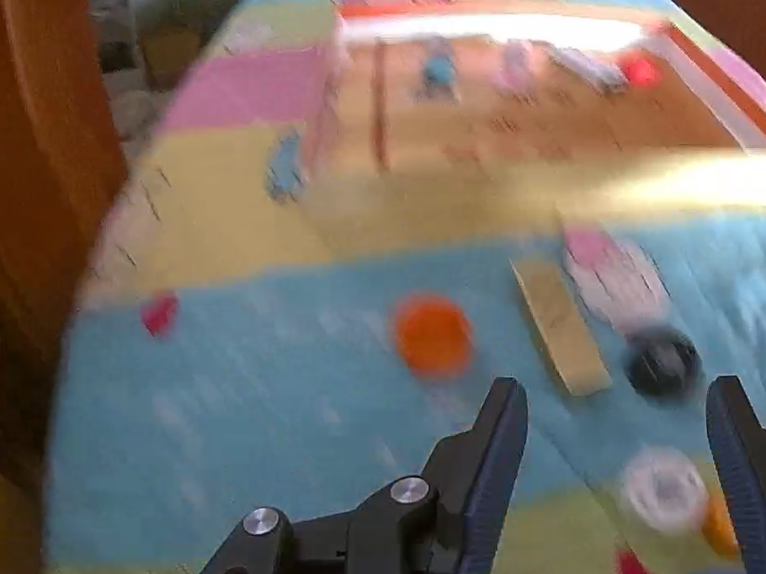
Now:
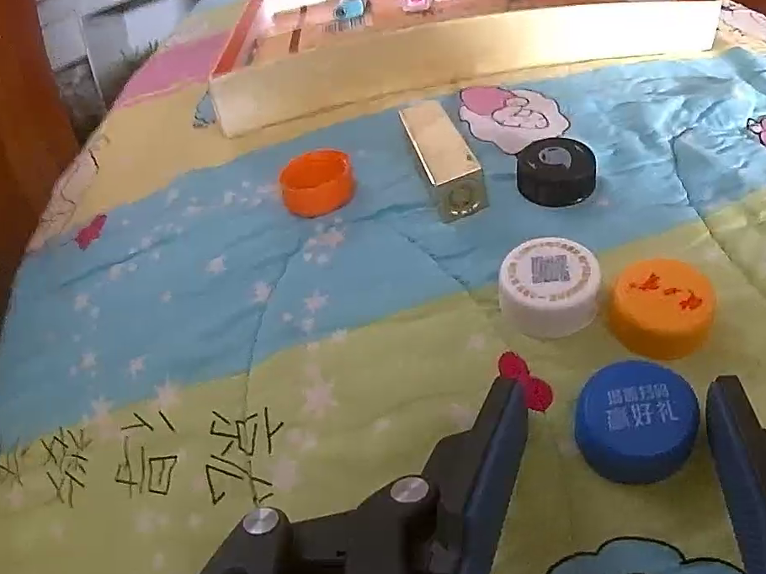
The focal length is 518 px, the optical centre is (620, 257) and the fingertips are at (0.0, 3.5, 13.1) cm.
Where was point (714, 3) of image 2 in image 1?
out of view
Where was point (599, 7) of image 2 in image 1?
[711, 159]
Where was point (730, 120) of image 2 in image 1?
out of view
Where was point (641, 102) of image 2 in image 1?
[730, 271]
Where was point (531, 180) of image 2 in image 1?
[647, 381]
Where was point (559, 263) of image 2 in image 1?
[676, 485]
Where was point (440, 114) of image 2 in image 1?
[551, 268]
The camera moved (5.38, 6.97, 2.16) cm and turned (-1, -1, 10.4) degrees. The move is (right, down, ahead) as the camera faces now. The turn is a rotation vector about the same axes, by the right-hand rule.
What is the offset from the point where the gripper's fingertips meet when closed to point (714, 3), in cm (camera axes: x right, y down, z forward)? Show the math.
Match in image 1: out of view, so can't triangulate
Depth ≈ 29.3 cm
Right of the camera ≈ 5.9 cm
Down from the camera ≈ -15.9 cm
From the fingertips = (right, down, depth) − fingertips = (5.9, -15.9, 29.3) − (0.0, 3.5, 13.1) = (5.9, -19.4, 16.2) cm
Between the fingers? no
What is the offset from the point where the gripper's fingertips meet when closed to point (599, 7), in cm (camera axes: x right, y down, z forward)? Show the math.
Match in image 1: (711, 159)
Lens distortion: too large to triangulate
Depth ≈ 26.0 cm
Right of the camera ≈ -1.1 cm
Down from the camera ≈ -13.6 cm
From the fingertips = (right, down, depth) − fingertips = (-1.1, -13.6, 26.0) − (0.0, 3.5, 13.1) = (-1.1, -17.1, 12.9) cm
Between the fingers? no
